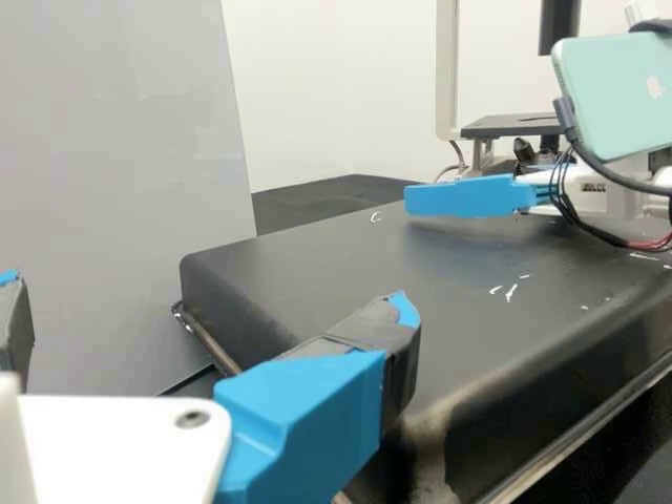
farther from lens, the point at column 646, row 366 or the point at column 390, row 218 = point at column 390, row 218
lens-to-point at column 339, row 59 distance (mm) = 1460
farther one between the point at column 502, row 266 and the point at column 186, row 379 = point at column 186, row 379
